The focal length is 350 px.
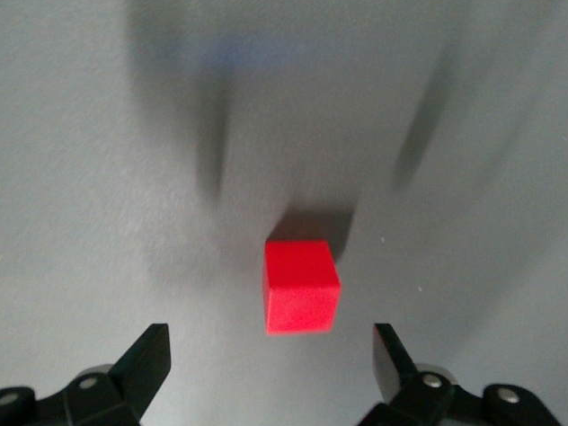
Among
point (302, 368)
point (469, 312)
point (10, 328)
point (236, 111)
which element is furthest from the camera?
point (302, 368)

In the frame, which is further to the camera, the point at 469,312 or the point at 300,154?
the point at 469,312

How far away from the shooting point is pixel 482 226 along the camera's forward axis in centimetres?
21.1

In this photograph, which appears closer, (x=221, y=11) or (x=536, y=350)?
(x=221, y=11)

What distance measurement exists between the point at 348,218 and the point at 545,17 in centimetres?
12.4

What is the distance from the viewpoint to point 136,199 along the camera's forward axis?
175 mm

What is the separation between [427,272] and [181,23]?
20.1cm

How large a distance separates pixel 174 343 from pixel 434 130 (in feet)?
0.707

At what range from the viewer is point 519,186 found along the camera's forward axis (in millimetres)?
195

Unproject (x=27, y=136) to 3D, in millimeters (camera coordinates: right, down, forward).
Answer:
(-112, -33, 151)

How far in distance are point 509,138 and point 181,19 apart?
0.165 m

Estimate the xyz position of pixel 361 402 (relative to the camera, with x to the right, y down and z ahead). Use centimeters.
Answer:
(7.4, 18.1, 33.0)

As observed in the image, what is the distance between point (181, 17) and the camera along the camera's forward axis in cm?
13.1

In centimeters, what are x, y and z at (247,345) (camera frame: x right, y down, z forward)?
(-2.7, 9.8, 25.6)

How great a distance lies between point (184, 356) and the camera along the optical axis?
256mm

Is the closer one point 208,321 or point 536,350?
point 208,321

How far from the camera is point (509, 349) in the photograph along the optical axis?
30.1 centimetres

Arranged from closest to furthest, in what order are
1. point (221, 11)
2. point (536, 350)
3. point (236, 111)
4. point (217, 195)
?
point (221, 11) → point (236, 111) → point (217, 195) → point (536, 350)

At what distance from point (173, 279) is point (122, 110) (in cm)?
10.3

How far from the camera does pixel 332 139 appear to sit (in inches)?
6.57

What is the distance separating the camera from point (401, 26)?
141 millimetres

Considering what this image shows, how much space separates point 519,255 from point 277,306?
0.171 meters

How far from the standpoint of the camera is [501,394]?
0.095m
